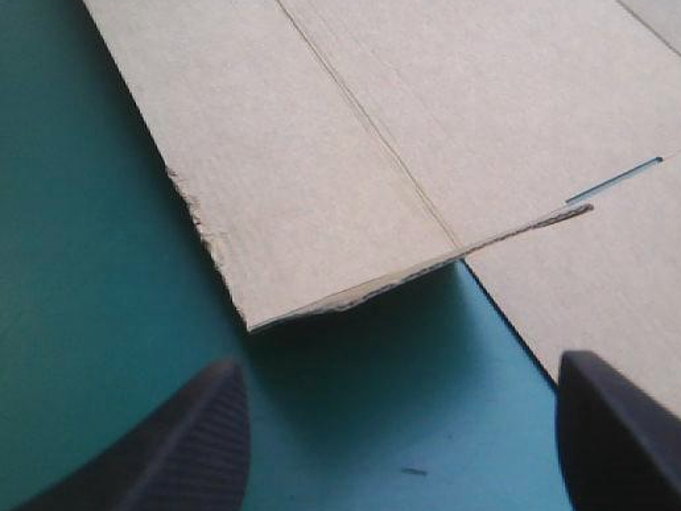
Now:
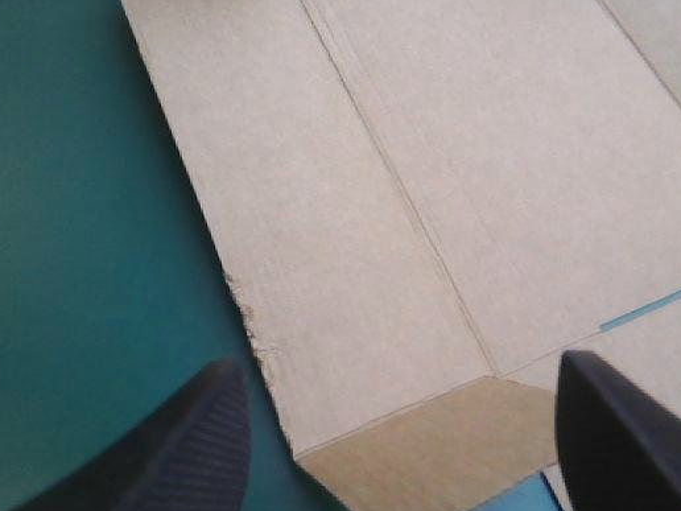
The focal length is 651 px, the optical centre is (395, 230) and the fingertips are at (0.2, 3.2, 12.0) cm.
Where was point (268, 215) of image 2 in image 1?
[211, 118]
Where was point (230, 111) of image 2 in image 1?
[168, 33]
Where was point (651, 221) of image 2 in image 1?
[607, 105]
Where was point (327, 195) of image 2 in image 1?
[273, 101]
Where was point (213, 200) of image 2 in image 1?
[152, 105]
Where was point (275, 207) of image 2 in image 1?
[218, 112]
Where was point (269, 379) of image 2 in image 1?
[219, 260]
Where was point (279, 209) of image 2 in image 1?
[222, 113]
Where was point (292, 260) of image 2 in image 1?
[238, 156]
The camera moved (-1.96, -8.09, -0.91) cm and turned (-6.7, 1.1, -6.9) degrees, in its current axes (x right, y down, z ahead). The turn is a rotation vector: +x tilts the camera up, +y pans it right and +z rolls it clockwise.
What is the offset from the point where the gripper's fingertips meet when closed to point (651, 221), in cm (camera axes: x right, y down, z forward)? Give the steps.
In image 1: (607, 105)
Lens distortion: small
With the camera's turn undone = (607, 105) rotated by (6.7, -1.1, 6.9) degrees = (617, 52)
Shift in y = 52 - 221 = -169 px
Pixels from centre = 52 - 230 = -178 px
Depth = (focal length * move down - pixels from centre * move ahead) / shift = (651 * (-8.09) - (-178) * (-0.91)) / (-169) = (-5266.59 - 161.98) / (-169) = -5428.57 / (-169) = 32.1 cm
Right of the camera = (x - centre x) * depth / focal length = (651 - 395) * 32.1 / 651 = 12.6 cm
Down from the camera = (y - centre y) * depth / focal length = (221 - 230) * 32.1 / 651 = -0.4 cm
Offset = (right, down, depth) - fingertips = (12.6, -0.4, 32.1) - (0.2, 3.2, 12.0) = (12.4, -3.6, 20.1) cm
Between the fingers? no
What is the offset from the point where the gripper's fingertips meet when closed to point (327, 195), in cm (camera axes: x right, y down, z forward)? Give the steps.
In image 1: (273, 101)
Lens distortion: small
With the camera's turn undone = (273, 101) rotated by (6.7, -1.1, 6.9) degrees = (278, 4)
Shift in y = 4 - 195 = -191 px
Pixels from centre = 4 - 230 = -226 px
Depth = (focal length * move down - pixels from centre * move ahead) / shift = (651 * (-8.09) - (-226) * (-0.91)) / (-191) = (-5266.59 - 205.66) / (-191) = -5472.25 / (-191) = 28.7 cm
Right of the camera = (x - centre x) * depth / focal length = (327 - 395) * 28.7 / 651 = -3.0 cm
Down from the camera = (y - centre y) * depth / focal length = (195 - 230) * 28.7 / 651 = -1.5 cm
Offset = (right, down, depth) - fingertips = (-3.0, -1.5, 28.7) - (0.2, 3.2, 12.0) = (-3.2, -4.7, 16.7) cm
Between the fingers? no
